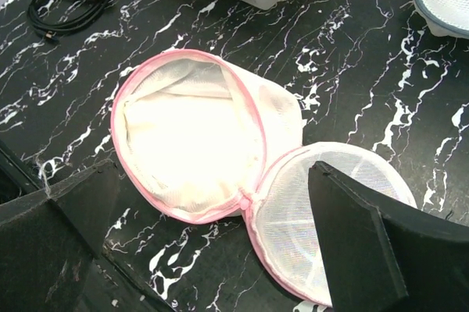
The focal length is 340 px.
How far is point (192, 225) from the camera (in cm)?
36.9
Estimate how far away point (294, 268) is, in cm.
30.8
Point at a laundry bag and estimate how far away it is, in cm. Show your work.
Location: (206, 120)
Edge pixels: (136, 69), (257, 182)
Size in pixels = sqrt((257 - 136)^2 + (182 - 69)^2) = 166 px
True size ≈ 16.7 cm
Distance from the camera = focal length * true size / size in pixels = 340 * 16.7 / 166 = 34.2 cm
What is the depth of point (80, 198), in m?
0.110
